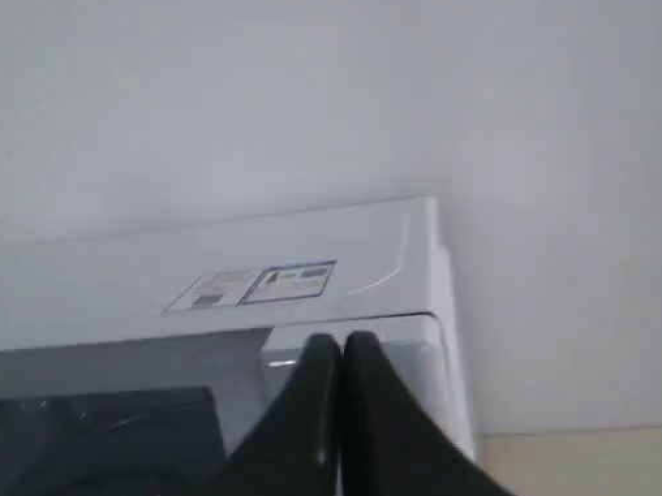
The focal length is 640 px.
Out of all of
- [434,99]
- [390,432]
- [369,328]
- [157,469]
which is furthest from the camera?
[434,99]

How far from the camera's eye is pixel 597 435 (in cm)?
63.7

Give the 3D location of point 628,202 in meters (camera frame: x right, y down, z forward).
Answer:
(0.256, -0.039, 0.549)

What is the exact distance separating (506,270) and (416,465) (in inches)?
21.03

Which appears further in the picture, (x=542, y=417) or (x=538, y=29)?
(x=542, y=417)

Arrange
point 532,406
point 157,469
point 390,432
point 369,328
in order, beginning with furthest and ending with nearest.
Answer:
1. point 532,406
2. point 157,469
3. point 369,328
4. point 390,432

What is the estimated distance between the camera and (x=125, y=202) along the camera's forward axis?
612mm

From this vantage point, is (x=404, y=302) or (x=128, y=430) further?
(x=128, y=430)

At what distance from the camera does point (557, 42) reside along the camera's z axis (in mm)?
508

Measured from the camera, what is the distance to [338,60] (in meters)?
0.54

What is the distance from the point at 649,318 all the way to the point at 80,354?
1.595 feet

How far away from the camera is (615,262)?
57.2cm

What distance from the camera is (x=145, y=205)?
24.00 inches

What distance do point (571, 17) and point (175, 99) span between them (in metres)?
0.34

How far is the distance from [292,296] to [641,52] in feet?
1.17

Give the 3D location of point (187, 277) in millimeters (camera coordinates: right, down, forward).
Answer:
(-95, 19, 427)

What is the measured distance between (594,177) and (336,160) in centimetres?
22.3

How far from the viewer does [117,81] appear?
573mm

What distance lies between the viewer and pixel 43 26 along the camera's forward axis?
56.6cm

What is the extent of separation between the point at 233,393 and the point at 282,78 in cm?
31.5

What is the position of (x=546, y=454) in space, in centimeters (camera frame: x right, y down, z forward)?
(20.4, 19.6, 62.3)

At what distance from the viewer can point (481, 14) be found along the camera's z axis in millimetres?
508

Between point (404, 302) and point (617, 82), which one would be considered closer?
point (404, 302)
